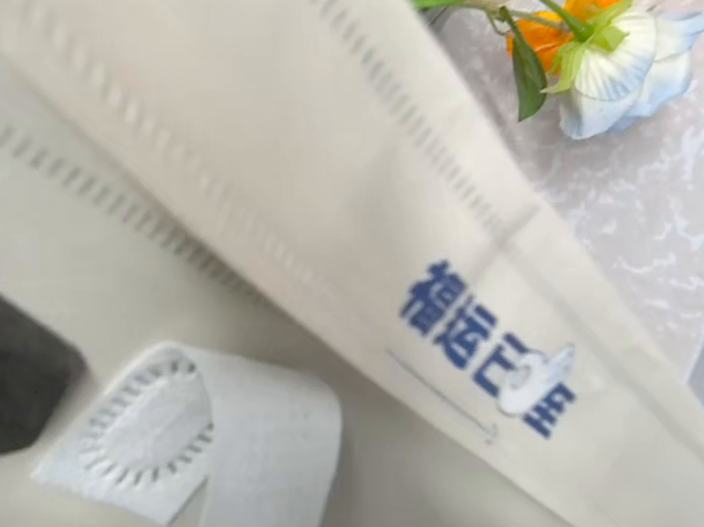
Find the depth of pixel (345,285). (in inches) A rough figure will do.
~3 inches
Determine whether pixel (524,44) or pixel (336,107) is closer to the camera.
pixel (336,107)
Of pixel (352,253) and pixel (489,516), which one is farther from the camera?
pixel (489,516)
